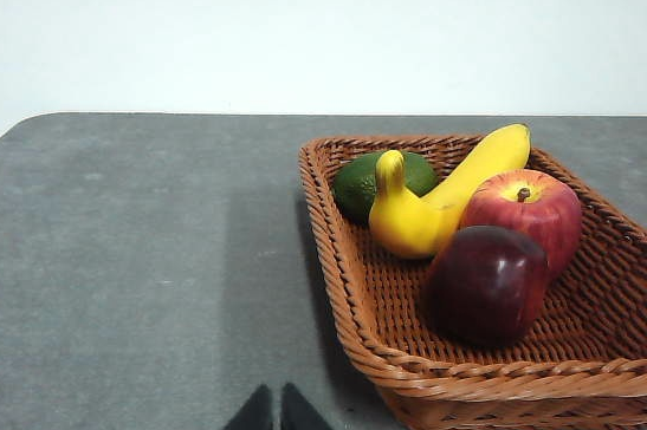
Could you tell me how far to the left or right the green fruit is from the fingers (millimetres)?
I'd say 63 millimetres right.
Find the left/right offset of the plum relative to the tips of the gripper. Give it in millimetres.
Something like 106 millimetres right.
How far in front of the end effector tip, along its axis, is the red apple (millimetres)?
About 201 millimetres, forward only.
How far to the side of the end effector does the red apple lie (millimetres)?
142 millimetres right.
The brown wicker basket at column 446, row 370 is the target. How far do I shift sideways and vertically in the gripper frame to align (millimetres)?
The gripper should go 66 millimetres right and 41 millimetres down.
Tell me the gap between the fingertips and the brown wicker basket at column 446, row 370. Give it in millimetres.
Distance is 113 millimetres.
